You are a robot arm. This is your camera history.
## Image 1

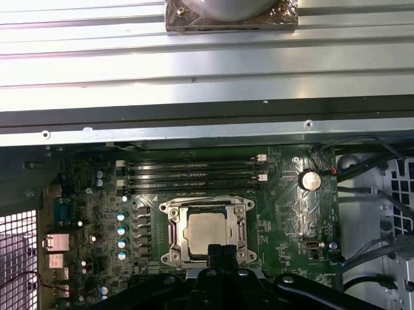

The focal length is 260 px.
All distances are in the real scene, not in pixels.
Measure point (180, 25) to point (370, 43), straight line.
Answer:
The distance is about 0.232 m.
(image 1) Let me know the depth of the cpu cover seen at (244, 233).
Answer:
I'd estimate 0.272 m.
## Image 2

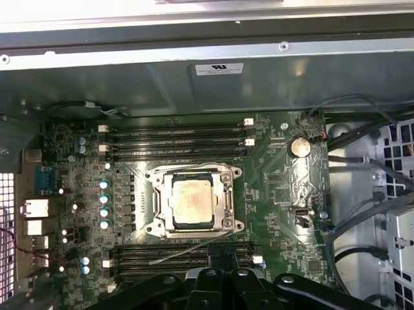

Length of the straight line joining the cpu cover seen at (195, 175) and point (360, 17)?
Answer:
Somewhere around 0.189 m.
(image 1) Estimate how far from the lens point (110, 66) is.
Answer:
It's roughly 0.317 m from the lens.
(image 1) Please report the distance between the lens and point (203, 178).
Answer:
Around 0.279 m.
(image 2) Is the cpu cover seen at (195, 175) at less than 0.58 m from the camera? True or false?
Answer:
True.
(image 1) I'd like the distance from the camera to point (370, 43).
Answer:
0.307 m, roughly.
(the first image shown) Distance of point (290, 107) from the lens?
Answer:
About 0.132 m from the camera.
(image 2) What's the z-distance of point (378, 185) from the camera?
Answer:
Roughly 0.278 m from the viewpoint.
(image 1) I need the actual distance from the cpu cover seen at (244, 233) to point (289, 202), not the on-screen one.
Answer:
It comes to 0.060 m.
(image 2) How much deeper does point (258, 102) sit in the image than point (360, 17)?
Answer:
Depth difference is 0.123 m.
